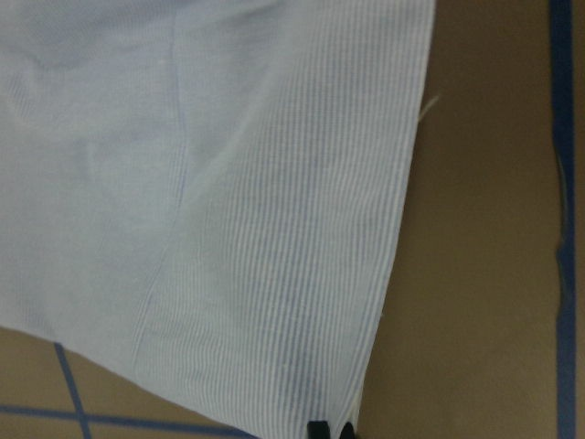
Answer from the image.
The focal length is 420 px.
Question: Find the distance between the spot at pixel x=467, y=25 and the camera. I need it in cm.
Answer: 20.1

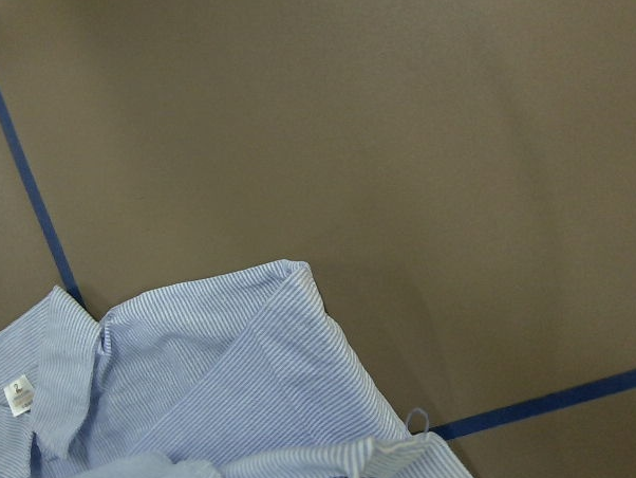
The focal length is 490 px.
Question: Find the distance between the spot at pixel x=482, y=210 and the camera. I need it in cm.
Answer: 27.6

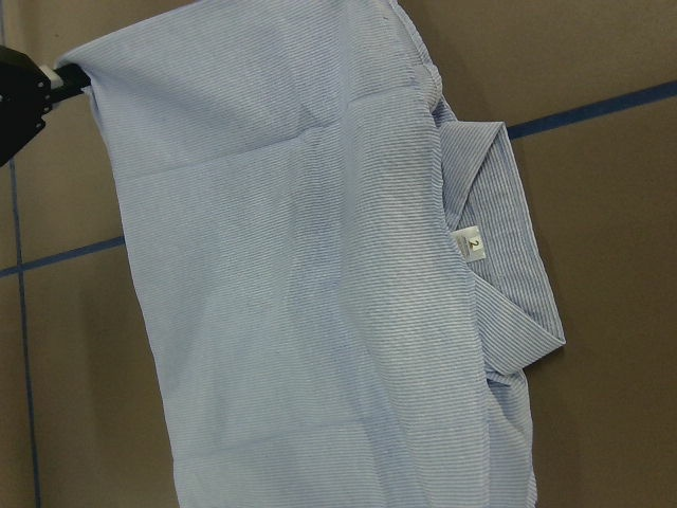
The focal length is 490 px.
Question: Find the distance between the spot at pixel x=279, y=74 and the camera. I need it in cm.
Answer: 37.4

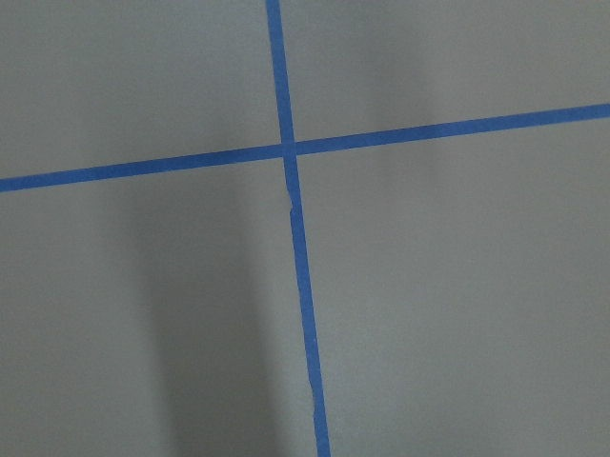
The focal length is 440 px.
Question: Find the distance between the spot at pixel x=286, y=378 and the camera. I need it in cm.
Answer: 34.1

